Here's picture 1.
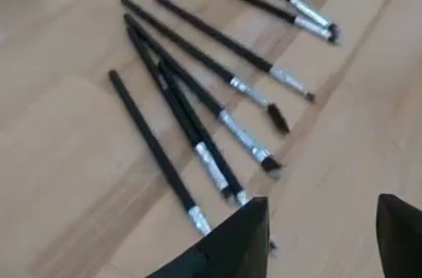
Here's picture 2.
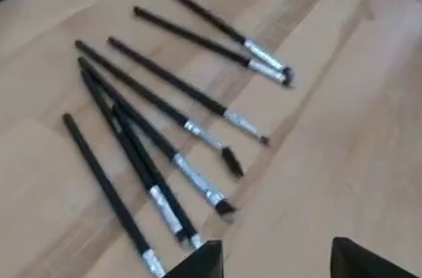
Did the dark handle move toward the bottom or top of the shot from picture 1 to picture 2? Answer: Bottom
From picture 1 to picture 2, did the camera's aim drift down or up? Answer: Up
